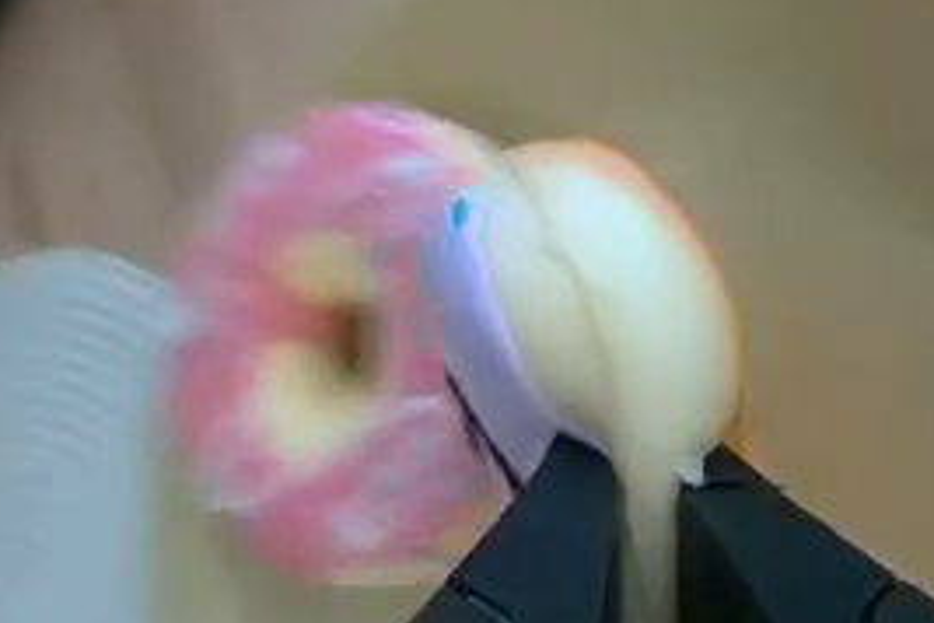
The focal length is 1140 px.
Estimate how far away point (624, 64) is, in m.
0.18
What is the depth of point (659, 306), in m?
0.11
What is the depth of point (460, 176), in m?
0.18
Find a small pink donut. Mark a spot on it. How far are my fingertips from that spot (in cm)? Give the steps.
Where the fingertips would meet: pixel (661, 500), depth ≈ 10.9 cm
Small pink donut: pixel (334, 463), depth ≈ 18.7 cm
Forward = object depth − fingertip depth = 18.7 − 10.9 = 7.8 cm
Right of the fingertips ≈ -4.6 cm
Down from the fingertips ≈ 0.7 cm
Straight-line distance = √(forward² + right² + down²) = √(7.8² + (-4.6)² + 0.7²) = 9.1 cm
